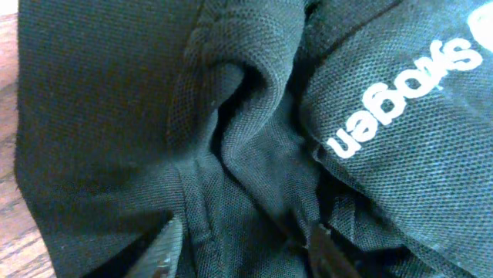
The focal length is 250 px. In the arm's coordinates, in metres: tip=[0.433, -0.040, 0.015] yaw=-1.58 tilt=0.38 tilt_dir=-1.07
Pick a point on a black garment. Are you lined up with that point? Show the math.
Black garment: at (189, 96)
Going straight down, the gripper lands at: (238, 216)
Gap right in the picture ≈ -0.018 m
Gap up in the picture ≈ 0.050 m
Picture right, in the arm's axes = (cos(yaw), sin(yaw)) = (cos(-1.58), sin(-1.58)) = (-0.009, -1.000)
Picture up, in the arm's axes = (-sin(yaw), cos(yaw)) = (1.000, -0.009)
Move = gap right * picture right + gap up * picture up = -0.018 * (-0.009, -1.000) + 0.050 * (1.000, -0.009) = (0.050, 0.018) m
New position = tip + move = (0.433, -0.040) + (0.050, 0.018) = (0.483, -0.022) m
Length of the move = sqrt(0.050^2 + 0.018^2) = 0.053 m
Lined up (within 0.02 m)? 0.053 >= 0.02, so no
